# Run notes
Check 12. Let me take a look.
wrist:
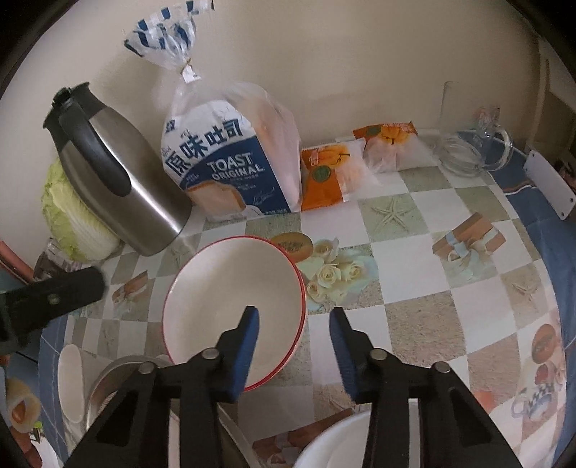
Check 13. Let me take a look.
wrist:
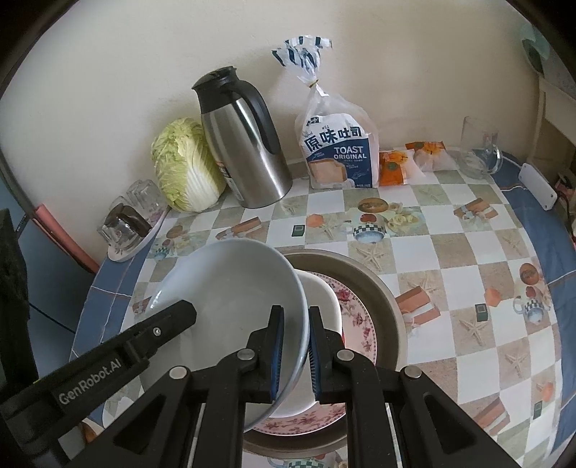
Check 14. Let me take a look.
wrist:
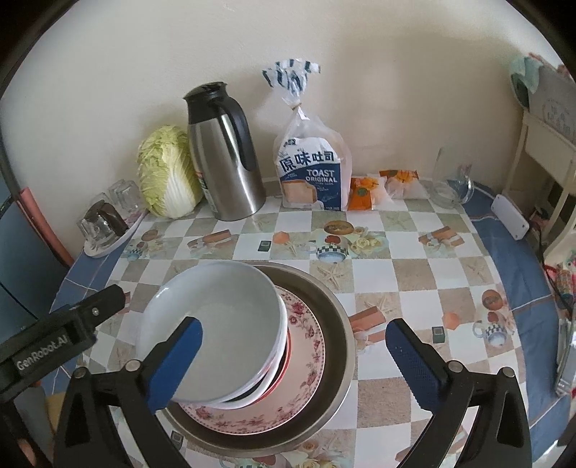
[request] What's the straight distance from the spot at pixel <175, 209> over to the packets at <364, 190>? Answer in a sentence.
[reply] The spot at pixel <175, 209> and the packets at <364, 190> are 0.395 metres apart.
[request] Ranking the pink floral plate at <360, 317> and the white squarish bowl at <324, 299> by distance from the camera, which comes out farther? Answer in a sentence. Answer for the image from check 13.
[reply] Depth comparison of the pink floral plate at <360, 317> and the white squarish bowl at <324, 299>: the farther is the pink floral plate.
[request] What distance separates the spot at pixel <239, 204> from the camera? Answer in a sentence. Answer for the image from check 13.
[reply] Seen from the camera, the spot at pixel <239, 204> lies at a depth of 0.458 metres.
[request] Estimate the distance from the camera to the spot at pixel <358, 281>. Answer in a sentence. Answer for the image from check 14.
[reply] From the lens, the spot at pixel <358, 281> is about 0.311 metres away.
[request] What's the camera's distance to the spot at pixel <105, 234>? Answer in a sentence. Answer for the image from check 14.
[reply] Seen from the camera, the spot at pixel <105, 234> lies at a depth of 0.432 metres.
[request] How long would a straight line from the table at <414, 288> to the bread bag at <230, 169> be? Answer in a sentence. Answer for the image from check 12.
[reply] The distance of the table at <414, 288> from the bread bag at <230, 169> is about 0.198 metres.
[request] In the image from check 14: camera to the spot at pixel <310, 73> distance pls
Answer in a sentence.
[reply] Looking through the camera, the spot at pixel <310, 73> is about 0.340 metres away.
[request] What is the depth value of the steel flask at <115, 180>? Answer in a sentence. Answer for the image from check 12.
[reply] The distance between the lens and the steel flask at <115, 180> is 0.155 metres.
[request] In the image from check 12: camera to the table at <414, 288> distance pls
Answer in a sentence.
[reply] The depth of the table at <414, 288> is 0.171 metres.
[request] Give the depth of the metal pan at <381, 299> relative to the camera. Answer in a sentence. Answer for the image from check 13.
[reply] The depth of the metal pan at <381, 299> is 0.206 metres.
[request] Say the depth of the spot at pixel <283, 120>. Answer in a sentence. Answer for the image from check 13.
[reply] The distance from the camera to the spot at pixel <283, 120> is 0.422 metres.
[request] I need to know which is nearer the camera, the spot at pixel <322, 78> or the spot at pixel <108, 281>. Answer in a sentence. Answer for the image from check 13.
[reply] The nearer to the camera, of the spot at pixel <322, 78> and the spot at pixel <108, 281>, is the spot at pixel <322, 78>.
